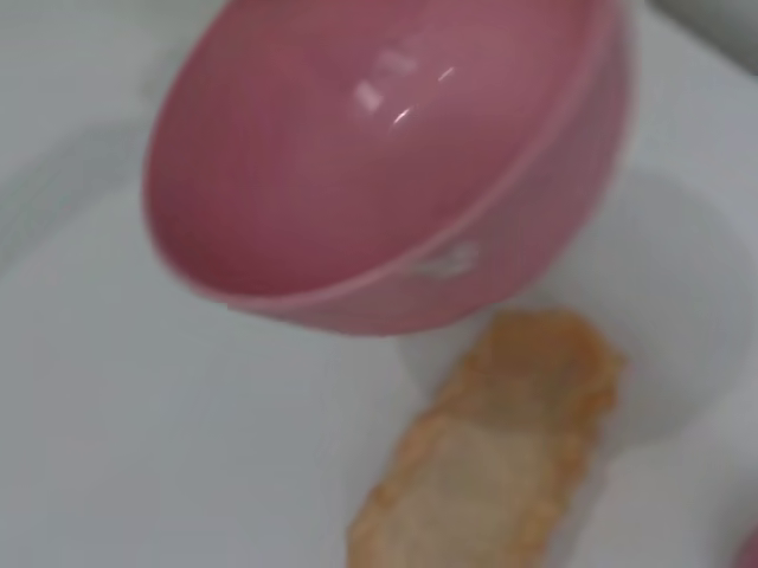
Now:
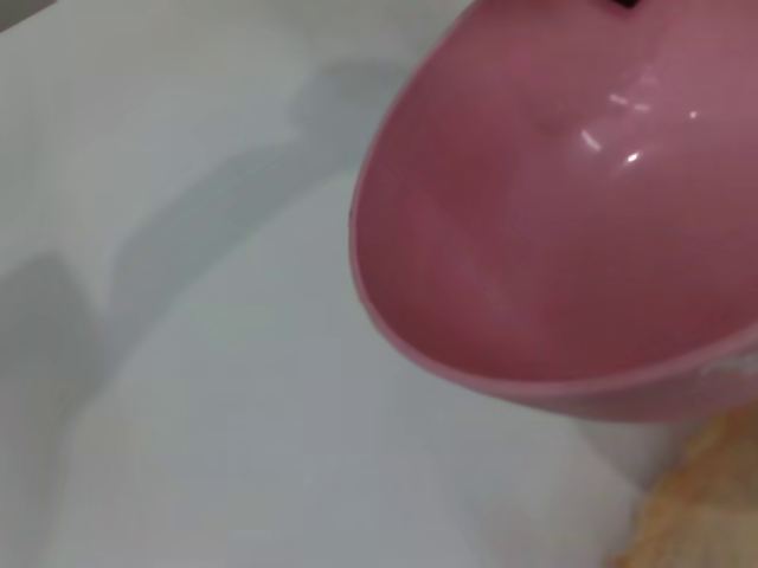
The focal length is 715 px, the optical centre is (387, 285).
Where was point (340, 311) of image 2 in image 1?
[167, 270]
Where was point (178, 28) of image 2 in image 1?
out of view
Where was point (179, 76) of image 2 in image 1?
[14, 30]
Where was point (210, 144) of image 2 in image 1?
[43, 102]
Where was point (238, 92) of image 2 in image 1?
[74, 50]
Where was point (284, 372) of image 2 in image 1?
[110, 328]
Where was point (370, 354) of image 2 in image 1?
[193, 311]
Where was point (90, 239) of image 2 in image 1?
out of view
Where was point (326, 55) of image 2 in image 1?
[165, 16]
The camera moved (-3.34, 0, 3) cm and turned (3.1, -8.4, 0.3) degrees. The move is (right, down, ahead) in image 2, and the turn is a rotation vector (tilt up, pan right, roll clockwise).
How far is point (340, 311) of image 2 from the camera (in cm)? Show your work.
Same point in image 1: (167, 270)
Lens distortion: small
Corrected for the turn = (167, 270) rotated by (-3.1, 8.4, -0.3) degrees = (278, 309)
Parallax in x = 278 − 340 = -62 px
Pixels from centre = 278 − 387 = -109 px
Depth = (focal length × move right − pixels from centre × move ahead) ÷ parallax = (715 × (-3.34) − (-109) × 3) ÷ (-62) = (-2388.1 − (-327)) ÷ (-62) = -2061.1 ÷ (-62) = 33.2 cm
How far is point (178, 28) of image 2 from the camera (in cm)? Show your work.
Same point in image 1: out of view, so can't triangulate
Depth by eye ≈ 51.0 cm
